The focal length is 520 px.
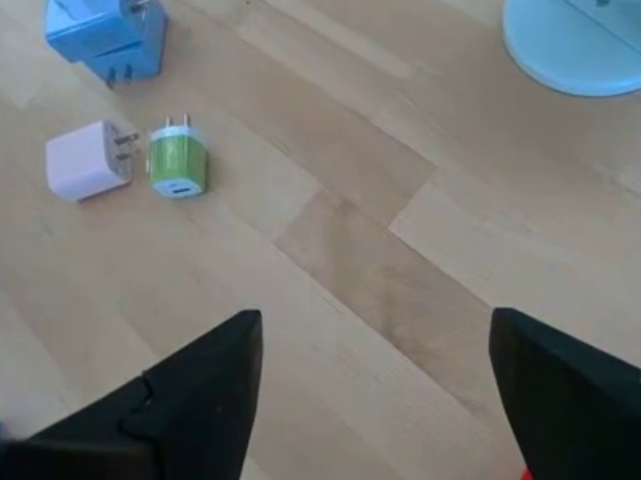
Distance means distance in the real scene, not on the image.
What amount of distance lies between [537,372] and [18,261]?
0.36m

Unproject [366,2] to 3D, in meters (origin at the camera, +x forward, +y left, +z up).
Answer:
(0.348, -0.031, 0.159)

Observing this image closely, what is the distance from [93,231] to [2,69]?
0.597ft

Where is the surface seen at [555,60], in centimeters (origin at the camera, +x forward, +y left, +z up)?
(29.1, -13.3, 10.2)

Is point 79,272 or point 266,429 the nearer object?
point 266,429

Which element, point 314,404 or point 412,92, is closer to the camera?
point 314,404

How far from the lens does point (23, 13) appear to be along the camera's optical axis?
434 millimetres

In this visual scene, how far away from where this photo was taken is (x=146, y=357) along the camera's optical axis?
304mm

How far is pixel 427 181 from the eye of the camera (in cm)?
29.5

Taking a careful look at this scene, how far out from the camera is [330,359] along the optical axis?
27.6cm

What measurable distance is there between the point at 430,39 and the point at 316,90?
0.08m

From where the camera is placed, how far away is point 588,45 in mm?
287

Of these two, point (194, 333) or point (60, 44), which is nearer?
point (194, 333)

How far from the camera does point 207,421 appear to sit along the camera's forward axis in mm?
72

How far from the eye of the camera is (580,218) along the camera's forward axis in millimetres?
266

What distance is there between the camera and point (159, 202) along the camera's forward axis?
33.7 centimetres

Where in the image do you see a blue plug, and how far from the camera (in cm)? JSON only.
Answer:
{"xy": [104, 23], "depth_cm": 32.8}

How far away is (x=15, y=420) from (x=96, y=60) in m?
0.23
